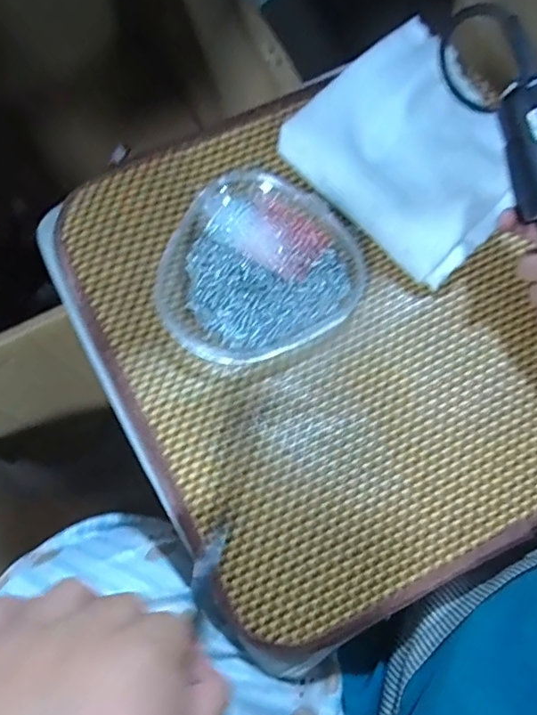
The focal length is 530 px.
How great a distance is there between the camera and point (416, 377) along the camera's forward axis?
15.20 inches

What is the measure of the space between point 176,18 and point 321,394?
733 millimetres

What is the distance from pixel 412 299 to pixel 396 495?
0.494 ft

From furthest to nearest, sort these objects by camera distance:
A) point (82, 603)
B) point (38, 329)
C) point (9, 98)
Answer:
point (9, 98) > point (38, 329) > point (82, 603)

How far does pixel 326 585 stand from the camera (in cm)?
33.3

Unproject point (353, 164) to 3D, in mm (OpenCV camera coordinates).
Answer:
(66, -142, 414)

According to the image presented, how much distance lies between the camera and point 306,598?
0.33 m

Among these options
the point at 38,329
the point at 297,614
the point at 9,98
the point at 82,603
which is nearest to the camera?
the point at 82,603

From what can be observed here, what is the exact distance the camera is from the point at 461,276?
410mm

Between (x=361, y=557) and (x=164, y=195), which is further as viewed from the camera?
(x=164, y=195)

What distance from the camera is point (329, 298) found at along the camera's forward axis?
15.90 inches

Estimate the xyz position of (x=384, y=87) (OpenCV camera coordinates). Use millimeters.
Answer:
(88, -197, 416)

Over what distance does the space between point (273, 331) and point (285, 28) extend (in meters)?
0.96

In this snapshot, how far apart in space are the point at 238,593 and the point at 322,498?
0.275 feet

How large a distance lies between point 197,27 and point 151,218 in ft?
1.73

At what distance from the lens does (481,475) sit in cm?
35.5

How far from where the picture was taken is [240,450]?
36.7cm

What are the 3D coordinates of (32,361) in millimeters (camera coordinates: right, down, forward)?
(-232, 7, 550)

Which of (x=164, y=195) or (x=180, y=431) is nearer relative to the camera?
(x=180, y=431)

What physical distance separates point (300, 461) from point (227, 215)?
0.642 feet

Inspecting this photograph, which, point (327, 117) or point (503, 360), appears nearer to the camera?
point (503, 360)

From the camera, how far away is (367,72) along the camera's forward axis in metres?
0.42

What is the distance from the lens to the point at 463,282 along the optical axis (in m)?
0.41
